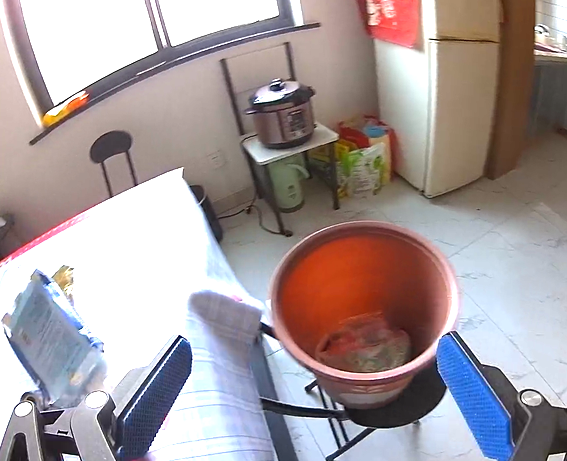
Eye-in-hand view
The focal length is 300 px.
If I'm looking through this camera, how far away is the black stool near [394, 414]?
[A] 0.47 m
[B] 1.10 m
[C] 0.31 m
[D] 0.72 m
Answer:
A
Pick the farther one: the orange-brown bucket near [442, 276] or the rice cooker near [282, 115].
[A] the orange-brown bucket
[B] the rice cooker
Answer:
B
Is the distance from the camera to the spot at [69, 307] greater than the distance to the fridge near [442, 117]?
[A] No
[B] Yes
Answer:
A
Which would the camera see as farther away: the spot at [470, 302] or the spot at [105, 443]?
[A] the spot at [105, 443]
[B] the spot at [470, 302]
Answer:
B
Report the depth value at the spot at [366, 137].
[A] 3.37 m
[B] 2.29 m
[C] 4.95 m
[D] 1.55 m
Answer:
D
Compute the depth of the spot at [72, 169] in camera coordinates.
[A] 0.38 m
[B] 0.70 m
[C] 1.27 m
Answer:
C
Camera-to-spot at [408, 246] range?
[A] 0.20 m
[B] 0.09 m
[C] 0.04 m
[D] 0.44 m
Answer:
D
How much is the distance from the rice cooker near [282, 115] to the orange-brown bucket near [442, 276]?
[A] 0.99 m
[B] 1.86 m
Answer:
A
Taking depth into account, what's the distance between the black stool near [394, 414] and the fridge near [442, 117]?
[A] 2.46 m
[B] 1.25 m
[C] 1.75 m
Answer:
B
